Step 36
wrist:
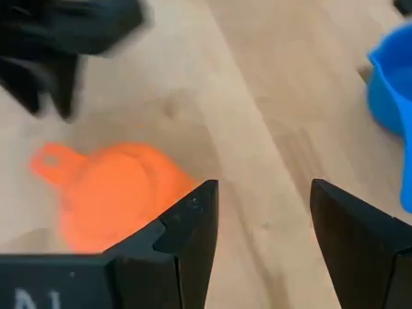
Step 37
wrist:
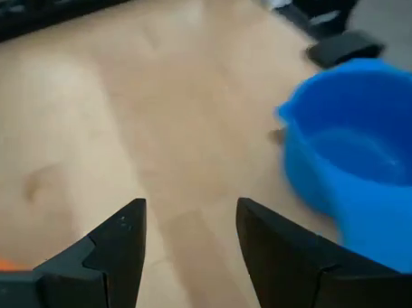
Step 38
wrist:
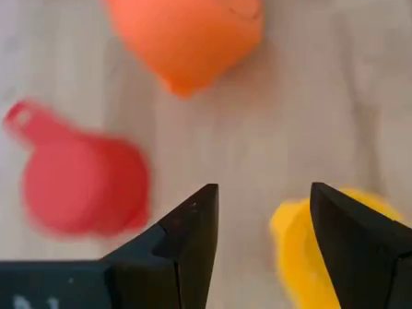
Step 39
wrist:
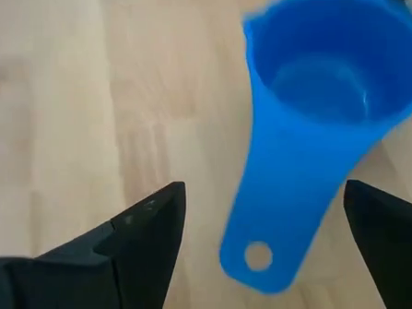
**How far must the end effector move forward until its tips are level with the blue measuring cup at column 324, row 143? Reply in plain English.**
I'd say 0.9 cm.

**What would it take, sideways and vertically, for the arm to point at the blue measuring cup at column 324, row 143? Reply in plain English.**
2.2 cm right and 1.8 cm up in the gripper frame.

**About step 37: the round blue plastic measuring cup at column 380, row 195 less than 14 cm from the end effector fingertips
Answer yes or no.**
yes

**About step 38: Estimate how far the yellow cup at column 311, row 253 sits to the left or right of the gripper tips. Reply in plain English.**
Something like 2.9 cm right.

